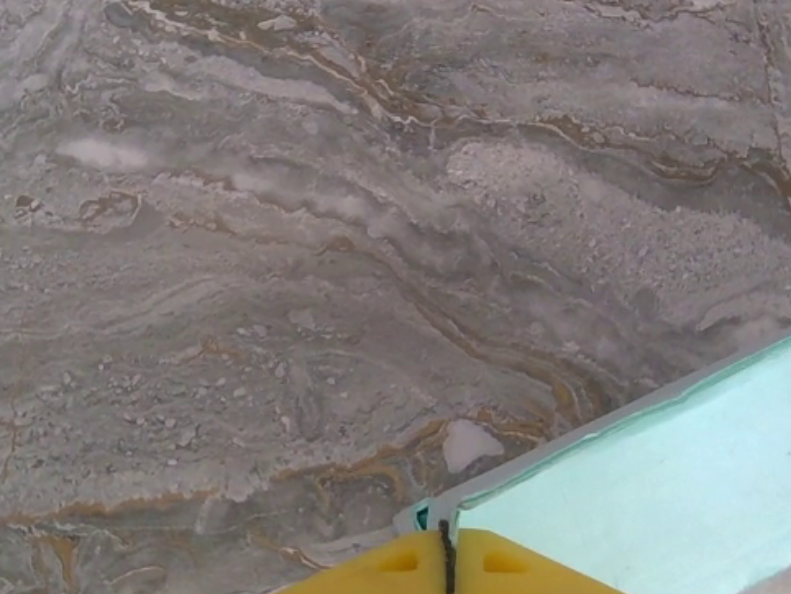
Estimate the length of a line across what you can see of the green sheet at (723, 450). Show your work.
Physical size ≈ 4.1 cm
Edge pixels: (689, 379), (780, 570)
Size in pixels = √((780 − 689)² + (570 − 379)²) = 212 px
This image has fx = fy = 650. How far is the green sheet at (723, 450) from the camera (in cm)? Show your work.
Distance from the camera = focal length × physical size ÷ size in pixels = 650 × 4.1 ÷ 212 = 12.6 cm
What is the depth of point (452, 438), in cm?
23.1
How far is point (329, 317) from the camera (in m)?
0.240
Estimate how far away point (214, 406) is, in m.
0.222
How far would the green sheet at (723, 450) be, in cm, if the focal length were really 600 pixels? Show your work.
Distance from the camera = focal length × physical size ÷ size in pixels = 600 × 4.1 ÷ 212 = 11.6 cm
